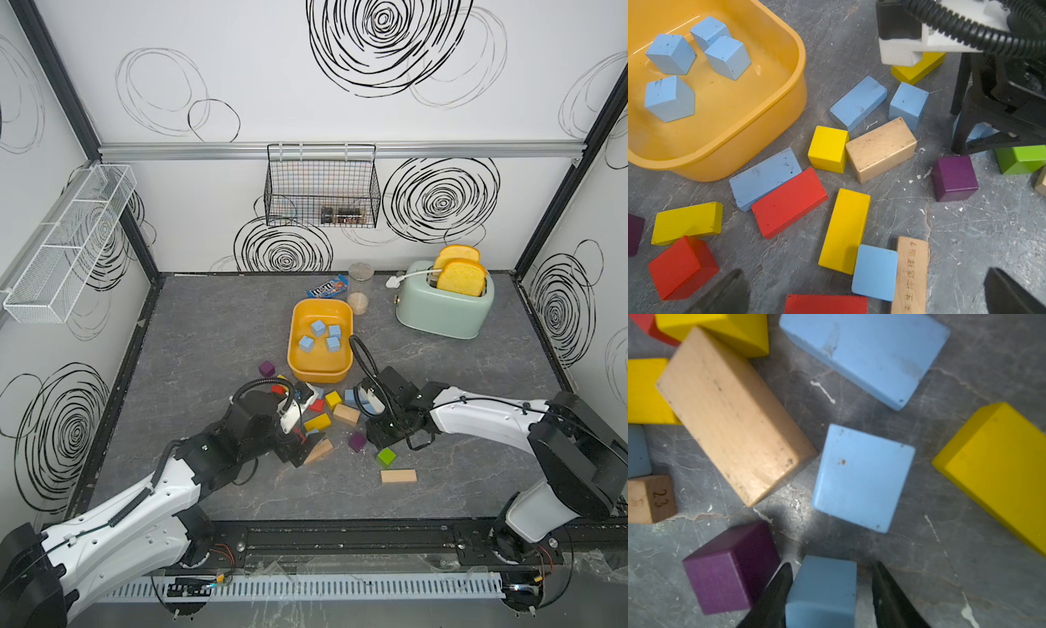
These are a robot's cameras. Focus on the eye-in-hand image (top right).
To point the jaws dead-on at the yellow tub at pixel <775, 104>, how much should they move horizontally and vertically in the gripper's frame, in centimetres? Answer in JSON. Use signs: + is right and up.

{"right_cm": -7.7, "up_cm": 0.7}

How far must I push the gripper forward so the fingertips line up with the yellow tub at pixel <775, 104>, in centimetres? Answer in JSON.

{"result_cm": 14.1}

